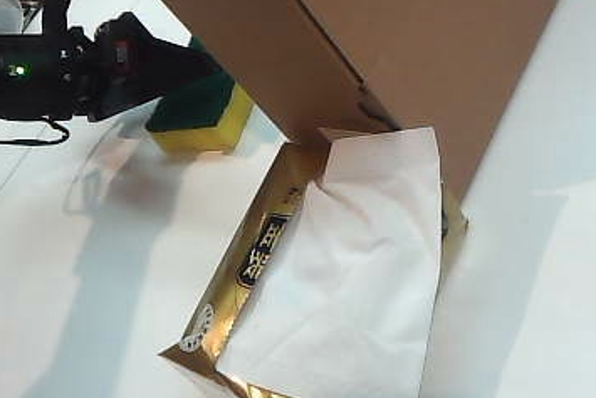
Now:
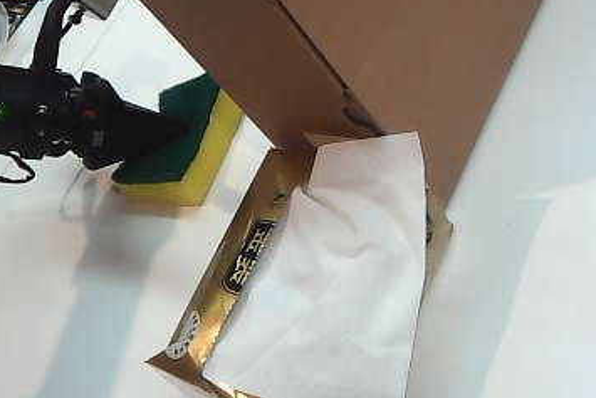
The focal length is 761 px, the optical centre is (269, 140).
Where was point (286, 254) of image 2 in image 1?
[300, 248]
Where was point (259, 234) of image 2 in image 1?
[273, 228]
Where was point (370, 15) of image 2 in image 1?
[386, 10]
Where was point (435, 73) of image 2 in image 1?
[451, 68]
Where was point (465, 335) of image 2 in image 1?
[480, 331]
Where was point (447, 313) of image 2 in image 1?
[461, 309]
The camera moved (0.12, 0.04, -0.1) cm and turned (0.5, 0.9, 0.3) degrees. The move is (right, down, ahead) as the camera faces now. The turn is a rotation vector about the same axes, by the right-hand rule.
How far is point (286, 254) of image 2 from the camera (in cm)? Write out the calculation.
Match in image 1: (300, 248)
Lens distortion: small
Without the rotation = (300, 248) rotated by (-0.5, -0.9, -0.3) degrees = (289, 255)
Disparity in x = 289 - 286 = 3 px, too small to triangulate
Estimated depth ~ 35.9 cm
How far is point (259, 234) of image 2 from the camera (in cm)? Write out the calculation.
Match in image 1: (273, 228)
Lens distortion: small
Without the rotation = (273, 228) rotated by (-0.5, -0.9, -0.3) degrees = (262, 235)
Disparity in x = 262 - 259 = 3 px, too small to triangulate
Estimated depth ~ 37.3 cm
